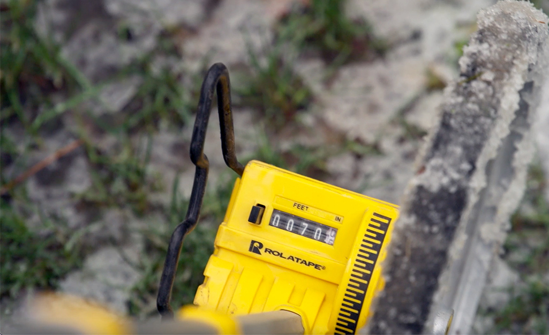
<question>For a two-finger grasp, how wide is the yellow plastic housing? In millimetres, please. Leave out the unit.</question>
<answer>89</answer>
<question>Guess how far the black wire handle is from the lens. In millimetres, please. Leave out the unit.</question>
<answer>389</answer>
<question>How much distance separates the camera from the yellow plastic housing? In millimetres, please. Leave out the unit.</question>
<answer>394</answer>
<question>The black wire handle: how long? In millimetres, please. Leave out the unit.</question>
<answer>133</answer>
